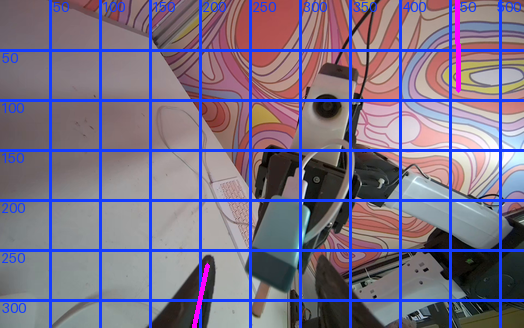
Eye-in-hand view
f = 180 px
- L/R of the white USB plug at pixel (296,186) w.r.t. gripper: right
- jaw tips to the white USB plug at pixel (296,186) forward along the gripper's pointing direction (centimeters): 5.0
